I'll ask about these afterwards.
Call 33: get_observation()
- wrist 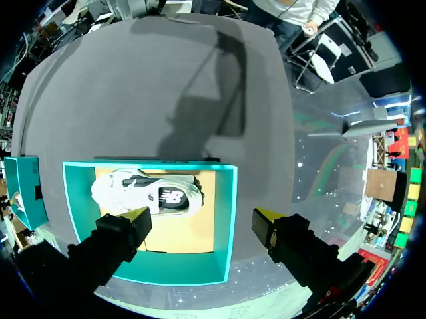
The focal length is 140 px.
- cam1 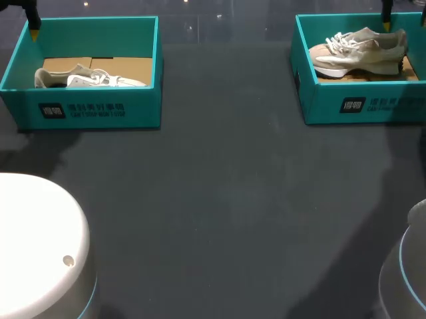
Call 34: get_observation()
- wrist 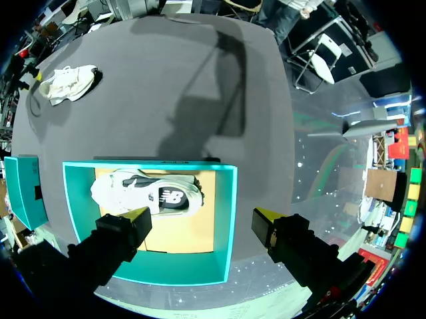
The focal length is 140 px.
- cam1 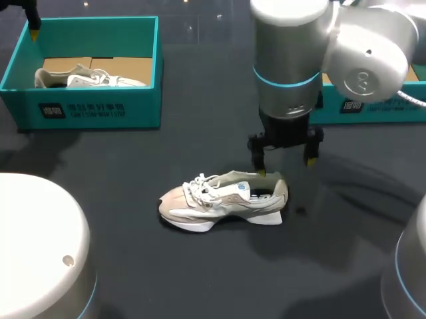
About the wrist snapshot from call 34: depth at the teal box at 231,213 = 25 cm
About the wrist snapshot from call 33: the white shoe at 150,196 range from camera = 26 cm
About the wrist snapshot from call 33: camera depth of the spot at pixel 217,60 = 37 cm
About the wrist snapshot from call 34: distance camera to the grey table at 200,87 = 37 cm
